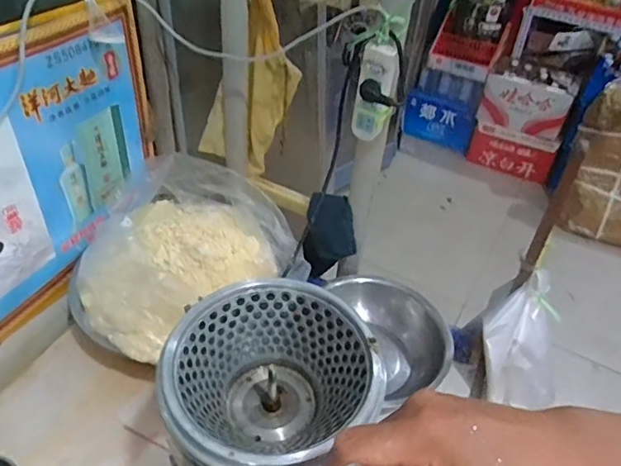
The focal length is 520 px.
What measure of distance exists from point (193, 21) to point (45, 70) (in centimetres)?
29.8

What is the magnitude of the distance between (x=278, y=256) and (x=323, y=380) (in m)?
0.470

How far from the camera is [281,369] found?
0.660 meters

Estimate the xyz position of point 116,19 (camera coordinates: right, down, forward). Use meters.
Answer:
(-0.363, -0.398, 0.977)

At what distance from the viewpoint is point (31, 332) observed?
1.025 m

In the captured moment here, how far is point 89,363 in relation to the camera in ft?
3.407

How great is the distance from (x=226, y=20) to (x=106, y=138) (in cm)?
33.7

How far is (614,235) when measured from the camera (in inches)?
87.23

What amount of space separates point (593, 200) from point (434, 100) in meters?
0.855

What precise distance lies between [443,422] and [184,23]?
3.174 feet

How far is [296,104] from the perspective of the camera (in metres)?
1.499

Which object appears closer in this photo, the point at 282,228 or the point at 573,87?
the point at 282,228

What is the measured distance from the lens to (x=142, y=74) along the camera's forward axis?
3.596ft

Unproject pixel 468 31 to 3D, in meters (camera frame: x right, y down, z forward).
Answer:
(0.712, -0.906, 2.361)

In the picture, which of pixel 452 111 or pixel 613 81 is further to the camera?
pixel 452 111

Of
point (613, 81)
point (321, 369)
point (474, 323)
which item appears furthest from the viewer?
point (613, 81)

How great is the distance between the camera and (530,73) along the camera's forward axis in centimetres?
237.6

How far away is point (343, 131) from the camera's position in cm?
98.8

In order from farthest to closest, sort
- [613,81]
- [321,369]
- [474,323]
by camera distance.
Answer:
[613,81] > [474,323] > [321,369]

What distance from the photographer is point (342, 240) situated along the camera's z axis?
1.121 metres

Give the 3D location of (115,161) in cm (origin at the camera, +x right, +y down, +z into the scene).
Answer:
(-41.1, -15.0, 110.2)

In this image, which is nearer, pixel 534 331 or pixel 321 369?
pixel 321 369

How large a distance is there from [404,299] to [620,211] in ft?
5.192
